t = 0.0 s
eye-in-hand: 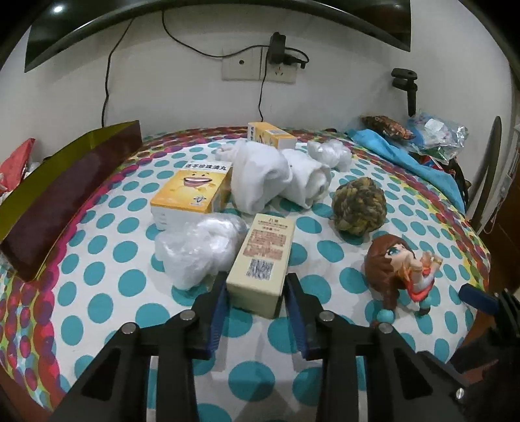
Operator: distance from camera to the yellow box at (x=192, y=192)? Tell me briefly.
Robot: 15.9 cm from the camera.
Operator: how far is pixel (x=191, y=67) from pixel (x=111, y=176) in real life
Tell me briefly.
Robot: About 29.1 cm.
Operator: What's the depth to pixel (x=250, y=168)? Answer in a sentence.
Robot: It's 15.5 cm away.
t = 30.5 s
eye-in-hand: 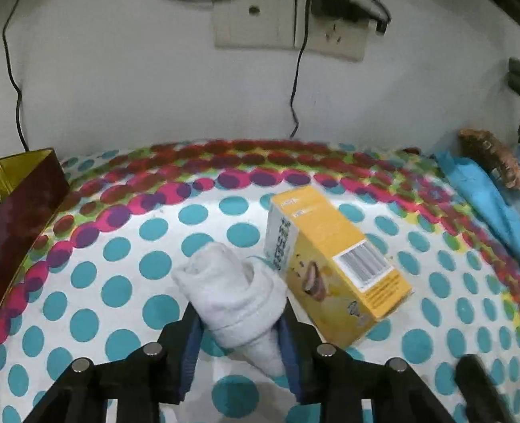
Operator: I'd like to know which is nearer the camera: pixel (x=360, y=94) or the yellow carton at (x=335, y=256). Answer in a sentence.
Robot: The yellow carton at (x=335, y=256) is the nearer one.
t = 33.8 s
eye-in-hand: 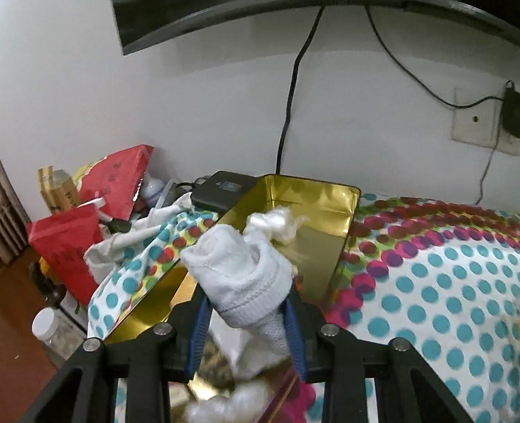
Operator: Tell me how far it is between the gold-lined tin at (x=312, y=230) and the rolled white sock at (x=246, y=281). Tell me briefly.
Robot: Roughly 26.0 cm.
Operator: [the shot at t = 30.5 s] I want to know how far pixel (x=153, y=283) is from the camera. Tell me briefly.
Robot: Close to 14.6 cm.
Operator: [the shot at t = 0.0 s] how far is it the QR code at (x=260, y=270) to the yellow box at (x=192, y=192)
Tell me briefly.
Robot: approx 9.3 cm
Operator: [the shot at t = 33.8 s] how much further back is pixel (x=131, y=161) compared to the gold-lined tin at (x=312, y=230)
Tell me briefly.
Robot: By about 12.3 cm.
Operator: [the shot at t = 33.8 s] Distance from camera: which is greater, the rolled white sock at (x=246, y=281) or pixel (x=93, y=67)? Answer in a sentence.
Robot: Pixel (x=93, y=67) is the more distant one.
